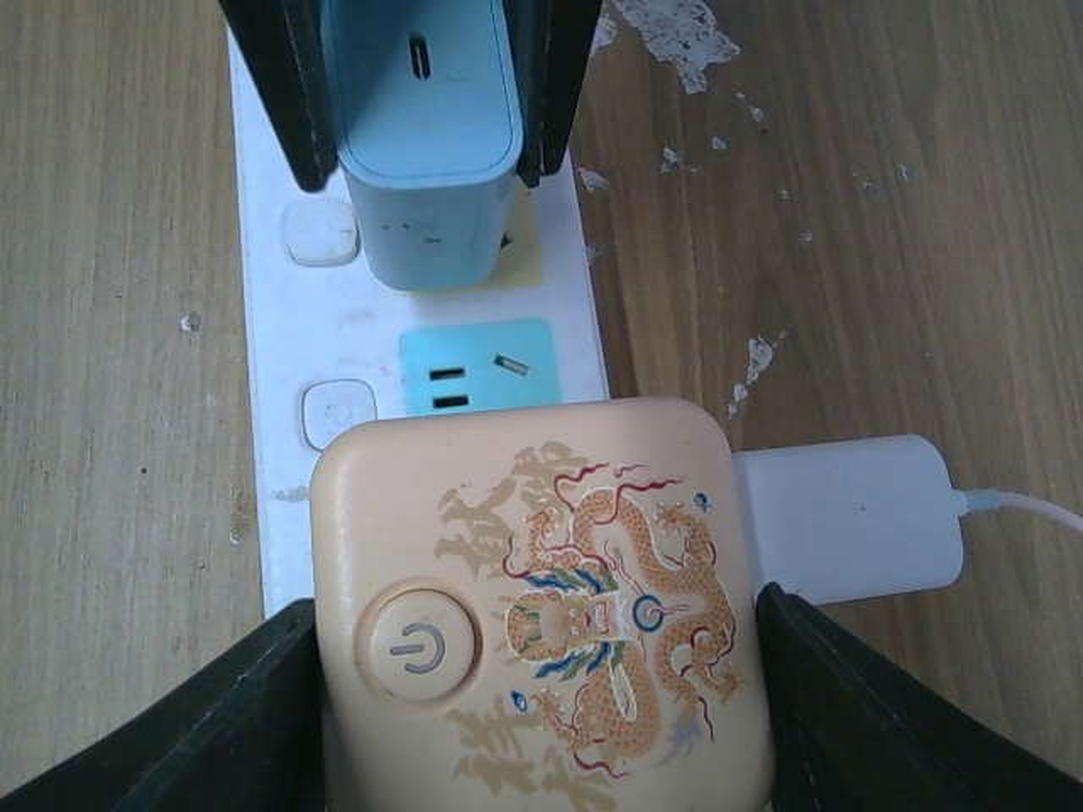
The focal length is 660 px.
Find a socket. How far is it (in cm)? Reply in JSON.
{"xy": [498, 364], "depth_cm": 14.6}
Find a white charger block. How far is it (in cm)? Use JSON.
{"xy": [427, 117], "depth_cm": 9.5}
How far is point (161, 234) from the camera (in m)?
0.173
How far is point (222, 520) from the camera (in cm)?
16.1
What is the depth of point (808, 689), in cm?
7.4
